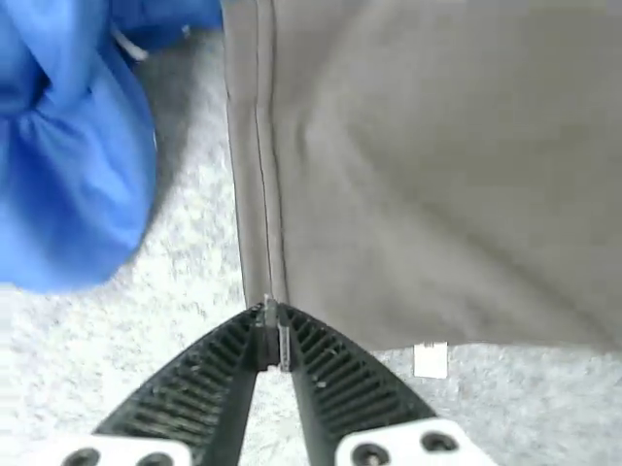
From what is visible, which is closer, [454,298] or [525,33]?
[525,33]

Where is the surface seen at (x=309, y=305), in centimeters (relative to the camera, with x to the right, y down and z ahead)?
(0.4, 3.5, 19.9)

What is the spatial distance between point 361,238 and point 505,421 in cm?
12.9

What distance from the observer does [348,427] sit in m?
0.079

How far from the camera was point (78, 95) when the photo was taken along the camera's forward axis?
14.4 cm

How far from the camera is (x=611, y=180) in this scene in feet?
0.605

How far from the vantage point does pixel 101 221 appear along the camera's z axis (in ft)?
0.629

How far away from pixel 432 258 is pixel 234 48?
119 millimetres

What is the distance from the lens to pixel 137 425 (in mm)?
79

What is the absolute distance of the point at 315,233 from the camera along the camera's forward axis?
19.3 cm

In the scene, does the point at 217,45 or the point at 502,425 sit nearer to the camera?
the point at 217,45

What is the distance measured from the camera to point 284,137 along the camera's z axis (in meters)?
0.182

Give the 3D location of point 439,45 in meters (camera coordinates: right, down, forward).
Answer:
(0.056, -0.073, 0.177)

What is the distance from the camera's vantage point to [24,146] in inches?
6.72

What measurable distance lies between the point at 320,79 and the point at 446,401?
0.554ft

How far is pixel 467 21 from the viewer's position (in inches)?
6.87

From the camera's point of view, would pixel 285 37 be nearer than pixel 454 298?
Yes

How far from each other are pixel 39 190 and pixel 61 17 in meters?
0.075

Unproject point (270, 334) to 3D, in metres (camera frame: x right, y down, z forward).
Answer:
(-0.008, 0.027, 0.113)

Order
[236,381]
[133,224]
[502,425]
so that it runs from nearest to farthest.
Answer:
[236,381] < [133,224] < [502,425]

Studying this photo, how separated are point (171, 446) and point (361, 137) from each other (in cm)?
13.9

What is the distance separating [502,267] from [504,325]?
0.106 feet

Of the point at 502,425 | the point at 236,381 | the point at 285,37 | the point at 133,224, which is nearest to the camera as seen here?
the point at 236,381
